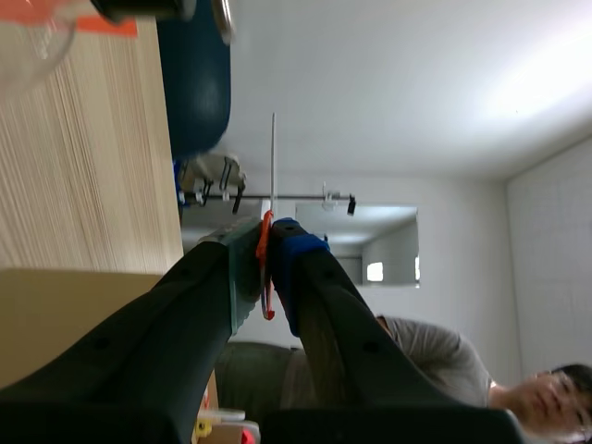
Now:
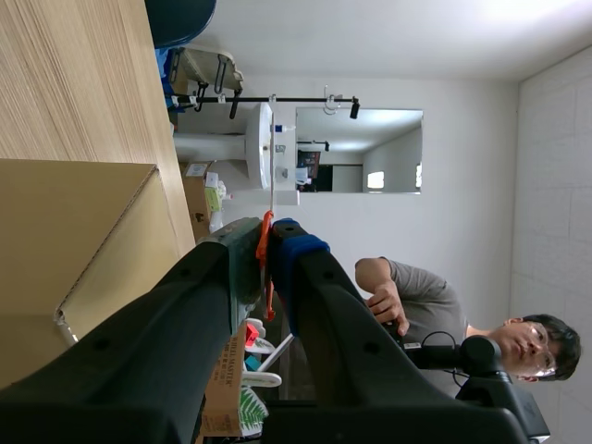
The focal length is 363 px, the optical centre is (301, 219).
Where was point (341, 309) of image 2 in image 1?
on the gripper
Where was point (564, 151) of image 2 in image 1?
[557, 244]
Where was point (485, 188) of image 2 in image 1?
[484, 280]
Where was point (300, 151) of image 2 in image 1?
hidden
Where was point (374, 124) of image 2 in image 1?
[370, 219]
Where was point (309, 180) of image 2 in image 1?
hidden
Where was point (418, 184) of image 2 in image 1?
[417, 276]
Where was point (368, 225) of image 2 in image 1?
hidden
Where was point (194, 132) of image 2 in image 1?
[198, 226]
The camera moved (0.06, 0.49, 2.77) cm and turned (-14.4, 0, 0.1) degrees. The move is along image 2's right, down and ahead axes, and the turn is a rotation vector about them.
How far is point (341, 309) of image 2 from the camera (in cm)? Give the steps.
Same point in image 1: it moves with the camera, so can't triangulate
Depth ≈ 7.7 cm
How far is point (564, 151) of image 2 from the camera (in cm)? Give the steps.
Same point in image 1: (557, 244)
Lens distortion: small
With the camera's turn undone = (557, 244) rotated by (14.4, 0, -0.1) degrees = (561, 152)
Disparity in x = 561 − 564 = -3 px, too small to triangulate
Depth ≈ 200.6 cm
